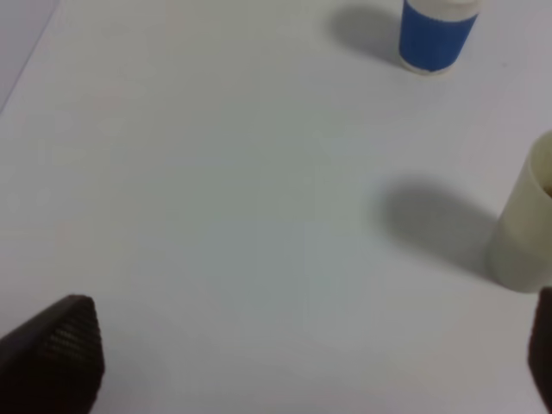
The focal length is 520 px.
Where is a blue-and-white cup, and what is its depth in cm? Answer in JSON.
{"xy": [435, 26], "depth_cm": 43.4}
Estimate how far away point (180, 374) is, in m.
0.32
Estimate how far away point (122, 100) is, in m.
0.48
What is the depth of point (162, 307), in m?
0.34
